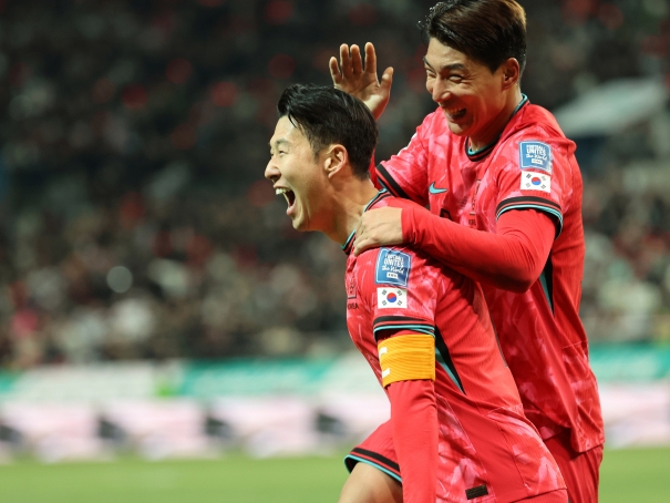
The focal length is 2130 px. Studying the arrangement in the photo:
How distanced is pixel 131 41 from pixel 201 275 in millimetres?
9390

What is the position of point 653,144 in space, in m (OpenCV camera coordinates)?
(4.65, -1.56, 31.08)

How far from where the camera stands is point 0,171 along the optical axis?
35.3 meters

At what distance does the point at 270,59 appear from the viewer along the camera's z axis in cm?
3597

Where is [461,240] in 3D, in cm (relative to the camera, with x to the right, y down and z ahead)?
(36, -3, 615)

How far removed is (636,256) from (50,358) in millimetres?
7229

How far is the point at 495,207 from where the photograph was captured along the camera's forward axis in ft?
22.7

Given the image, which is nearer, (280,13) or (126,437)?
(126,437)

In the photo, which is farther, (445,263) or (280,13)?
(280,13)

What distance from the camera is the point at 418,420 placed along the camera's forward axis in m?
5.81

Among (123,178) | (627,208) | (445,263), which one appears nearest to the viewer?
(445,263)

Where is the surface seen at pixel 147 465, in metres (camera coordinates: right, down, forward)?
(-2.11, 2.42, 24.10)

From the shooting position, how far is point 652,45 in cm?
3393

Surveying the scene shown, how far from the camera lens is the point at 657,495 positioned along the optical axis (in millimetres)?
17744

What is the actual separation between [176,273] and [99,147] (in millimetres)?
5587

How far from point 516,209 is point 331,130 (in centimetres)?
62

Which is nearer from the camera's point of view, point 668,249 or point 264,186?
point 668,249

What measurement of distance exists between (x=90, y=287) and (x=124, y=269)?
2.68 ft

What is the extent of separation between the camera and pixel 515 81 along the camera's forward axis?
7190mm

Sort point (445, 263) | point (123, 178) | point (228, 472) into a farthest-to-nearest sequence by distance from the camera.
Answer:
point (123, 178), point (228, 472), point (445, 263)

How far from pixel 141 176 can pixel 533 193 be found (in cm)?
2846

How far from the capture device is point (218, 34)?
3694 centimetres

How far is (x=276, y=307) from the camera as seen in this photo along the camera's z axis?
27080mm
